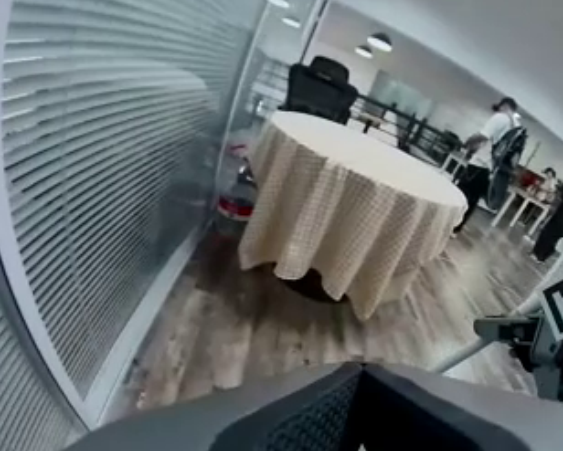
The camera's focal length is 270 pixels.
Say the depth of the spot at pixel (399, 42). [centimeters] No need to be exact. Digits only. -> 431
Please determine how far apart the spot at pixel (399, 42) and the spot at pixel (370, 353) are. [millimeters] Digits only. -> 5406
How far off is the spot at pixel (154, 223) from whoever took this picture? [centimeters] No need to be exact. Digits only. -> 95
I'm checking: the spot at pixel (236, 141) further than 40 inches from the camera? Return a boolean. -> true
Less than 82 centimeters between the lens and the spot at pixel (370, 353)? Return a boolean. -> false
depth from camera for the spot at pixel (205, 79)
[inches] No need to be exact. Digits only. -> 35
